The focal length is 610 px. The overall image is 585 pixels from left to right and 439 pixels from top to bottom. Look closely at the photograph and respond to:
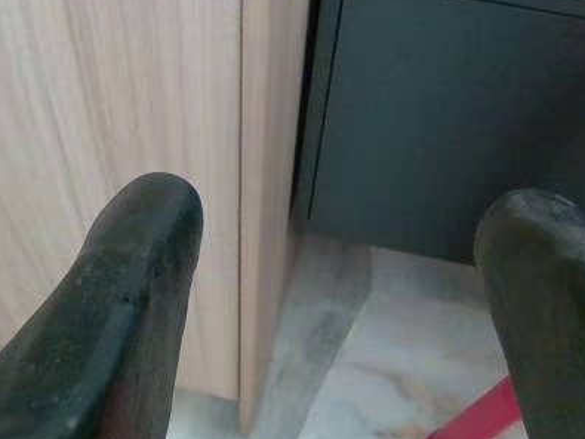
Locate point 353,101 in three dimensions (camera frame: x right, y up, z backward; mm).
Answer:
(57, 113, -568)

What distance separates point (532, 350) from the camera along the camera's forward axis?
3.43 inches

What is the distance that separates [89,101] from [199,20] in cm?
11.0

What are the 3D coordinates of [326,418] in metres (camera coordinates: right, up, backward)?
(0.044, -0.260, -0.800)

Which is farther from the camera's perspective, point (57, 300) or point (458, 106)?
point (458, 106)

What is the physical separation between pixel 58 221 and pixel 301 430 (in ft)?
1.435

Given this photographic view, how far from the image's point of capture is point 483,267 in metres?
0.107

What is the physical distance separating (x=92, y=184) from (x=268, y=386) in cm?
45.0

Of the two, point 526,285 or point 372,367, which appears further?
point 372,367

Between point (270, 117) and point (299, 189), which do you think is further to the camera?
point (299, 189)

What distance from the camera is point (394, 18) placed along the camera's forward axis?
1.624 feet

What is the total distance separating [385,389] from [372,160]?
1.193ft

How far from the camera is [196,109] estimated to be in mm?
391

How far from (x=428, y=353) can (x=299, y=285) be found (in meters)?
0.213

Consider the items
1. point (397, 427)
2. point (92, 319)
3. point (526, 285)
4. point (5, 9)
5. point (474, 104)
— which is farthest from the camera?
point (397, 427)

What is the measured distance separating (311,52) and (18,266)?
13.67 inches

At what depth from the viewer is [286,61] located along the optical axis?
1.440 feet

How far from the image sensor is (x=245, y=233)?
1.568 feet

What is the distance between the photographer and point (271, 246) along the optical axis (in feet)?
1.922

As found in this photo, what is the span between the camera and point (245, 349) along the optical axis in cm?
61.5

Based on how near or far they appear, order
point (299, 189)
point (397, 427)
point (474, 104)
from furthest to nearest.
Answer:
point (397, 427)
point (299, 189)
point (474, 104)

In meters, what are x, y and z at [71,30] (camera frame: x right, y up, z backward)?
(-0.135, 0.116, -0.363)

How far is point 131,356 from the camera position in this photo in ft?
0.207
